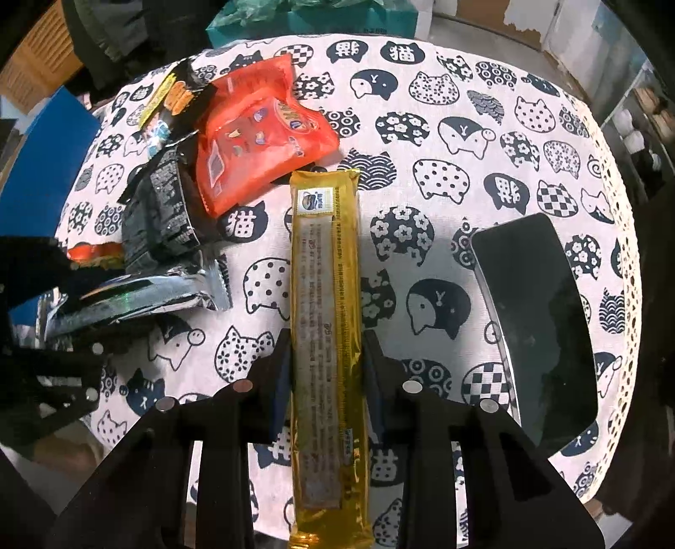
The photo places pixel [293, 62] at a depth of 0.185 m.
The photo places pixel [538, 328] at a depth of 0.114 m.
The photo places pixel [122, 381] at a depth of 0.133 m.
